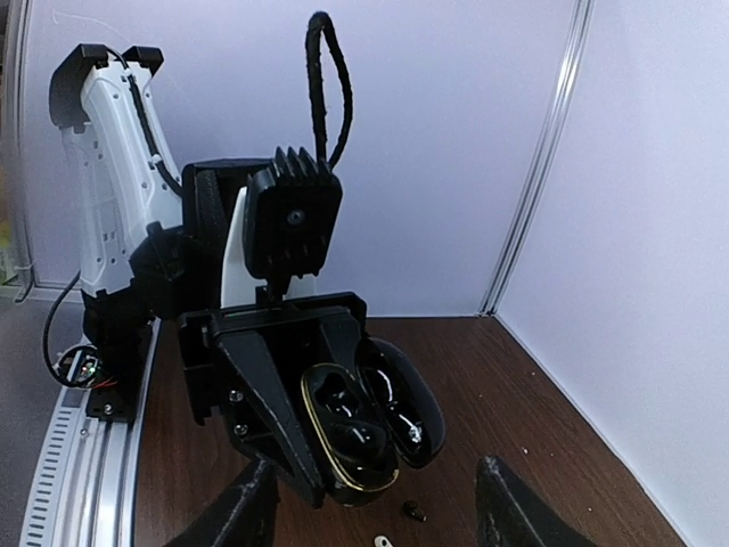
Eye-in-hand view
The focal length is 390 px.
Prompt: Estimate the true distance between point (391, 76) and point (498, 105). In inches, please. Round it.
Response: 9 inches

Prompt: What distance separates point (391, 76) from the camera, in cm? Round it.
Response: 60 centimeters

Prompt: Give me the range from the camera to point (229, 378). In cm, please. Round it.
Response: 15 centimeters

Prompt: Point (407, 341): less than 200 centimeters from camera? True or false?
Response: true

